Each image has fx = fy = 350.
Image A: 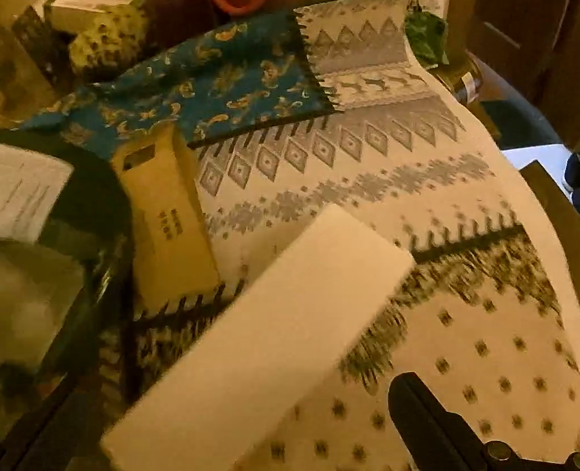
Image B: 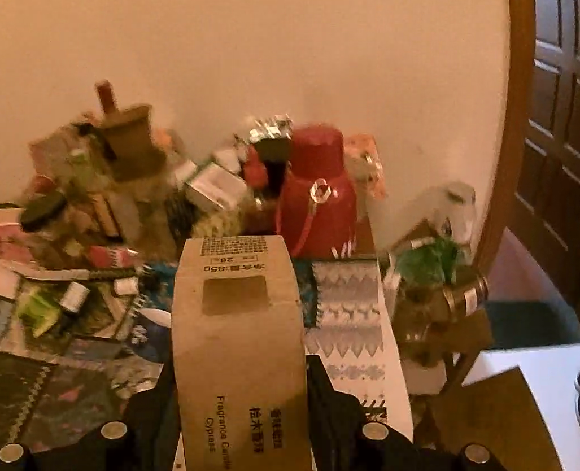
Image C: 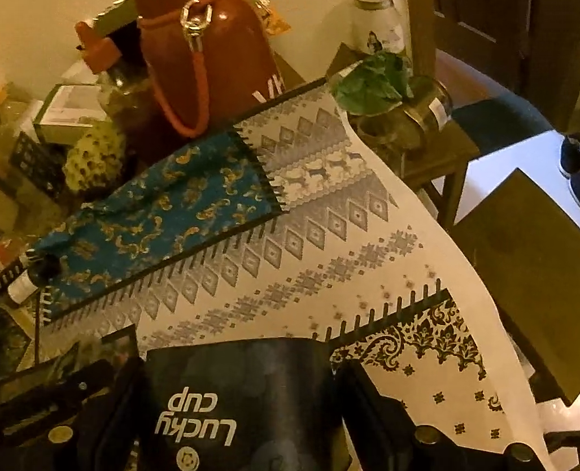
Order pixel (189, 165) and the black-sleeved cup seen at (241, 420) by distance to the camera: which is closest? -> the black-sleeved cup seen at (241, 420)
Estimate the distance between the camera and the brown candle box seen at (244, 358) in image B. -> 9.5 centimeters
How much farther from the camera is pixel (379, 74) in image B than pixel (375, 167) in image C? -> 34.4 centimeters
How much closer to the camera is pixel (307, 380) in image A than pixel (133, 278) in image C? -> 13.4 centimeters
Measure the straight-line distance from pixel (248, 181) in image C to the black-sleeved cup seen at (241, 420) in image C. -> 23.0 centimeters
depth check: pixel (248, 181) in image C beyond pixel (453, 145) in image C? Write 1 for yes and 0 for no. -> 0
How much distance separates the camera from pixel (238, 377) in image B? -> 9.3 centimeters
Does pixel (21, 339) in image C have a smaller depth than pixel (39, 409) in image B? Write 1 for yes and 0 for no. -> 1
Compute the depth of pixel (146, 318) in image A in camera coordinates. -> 15.5 centimeters
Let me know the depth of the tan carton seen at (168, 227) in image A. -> 15.6 centimeters
